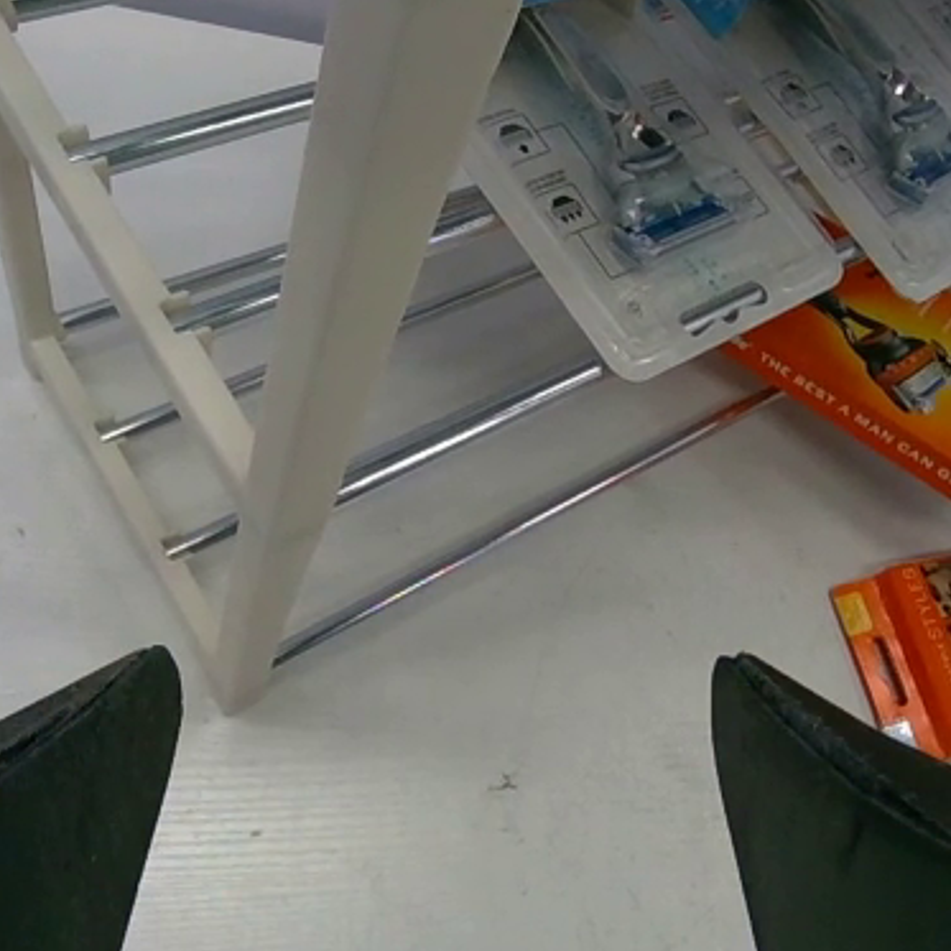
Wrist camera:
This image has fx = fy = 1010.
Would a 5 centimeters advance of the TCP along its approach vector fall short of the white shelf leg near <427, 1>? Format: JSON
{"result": false}
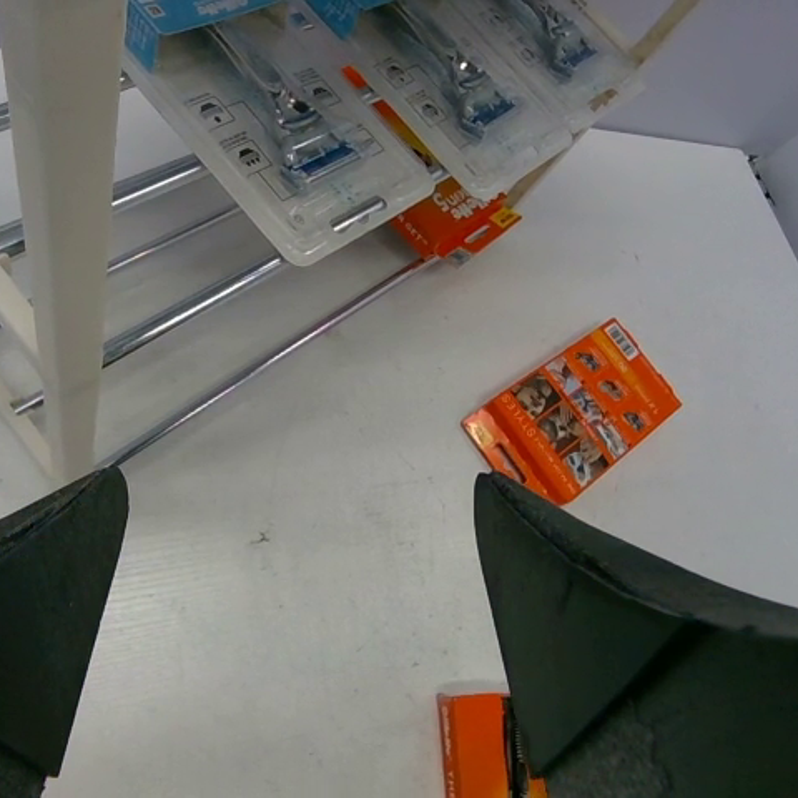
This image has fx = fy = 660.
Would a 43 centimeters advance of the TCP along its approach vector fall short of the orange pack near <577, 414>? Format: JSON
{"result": false}
